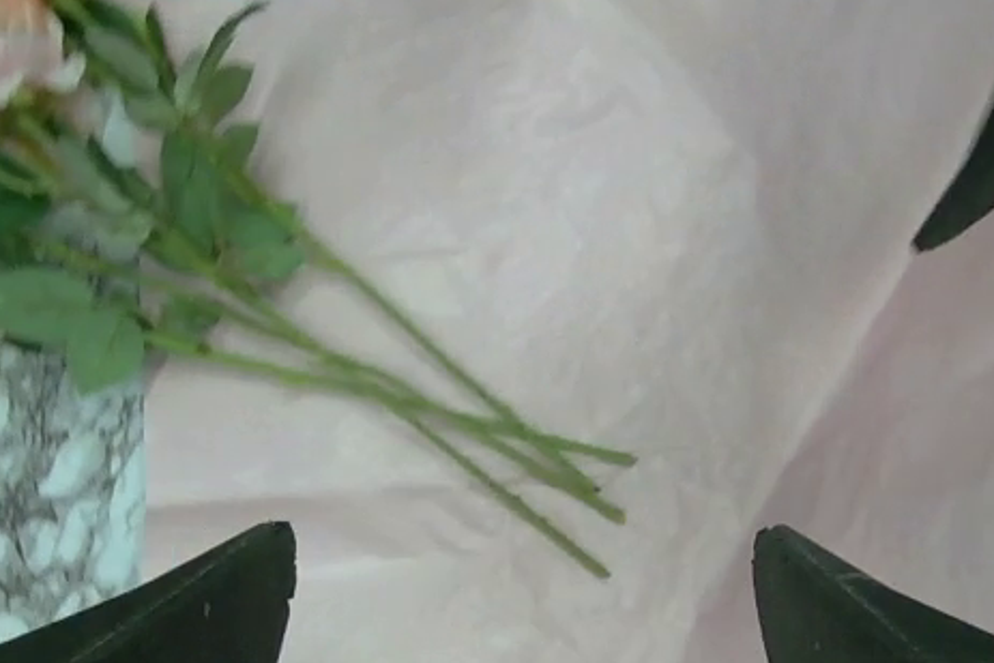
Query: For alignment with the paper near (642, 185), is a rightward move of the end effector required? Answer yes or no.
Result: yes
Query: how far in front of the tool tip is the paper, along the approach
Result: 324 mm
